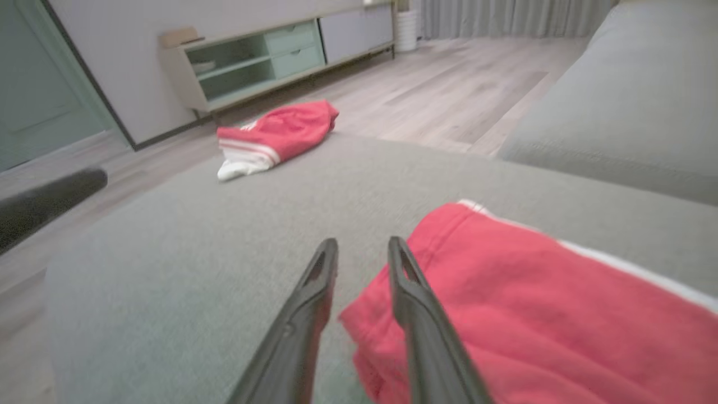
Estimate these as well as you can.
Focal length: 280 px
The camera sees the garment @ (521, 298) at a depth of 0.134 meters.
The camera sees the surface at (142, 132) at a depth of 1.789 meters.
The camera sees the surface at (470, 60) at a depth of 2.289 meters.
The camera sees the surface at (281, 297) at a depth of 0.218 meters.
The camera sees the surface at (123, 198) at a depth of 1.284 meters.
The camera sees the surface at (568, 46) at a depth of 2.254 meters.
